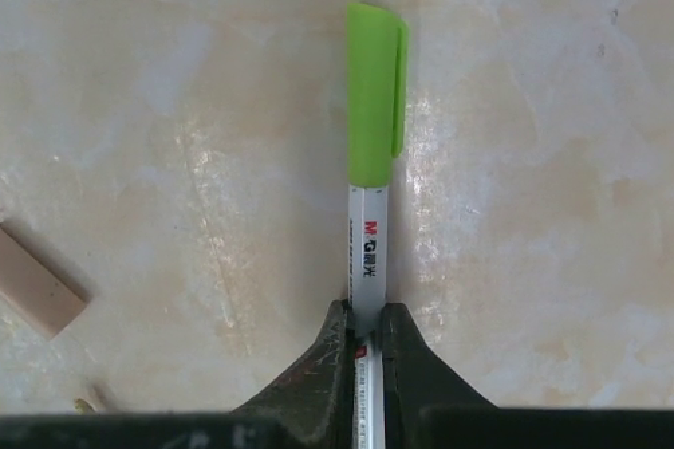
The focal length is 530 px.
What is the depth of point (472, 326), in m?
0.16
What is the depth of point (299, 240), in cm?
14.3
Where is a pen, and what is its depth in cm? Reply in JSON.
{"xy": [367, 240], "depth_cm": 13.6}
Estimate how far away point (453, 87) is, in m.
0.13
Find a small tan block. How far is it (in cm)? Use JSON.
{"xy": [22, 278], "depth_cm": 13.6}
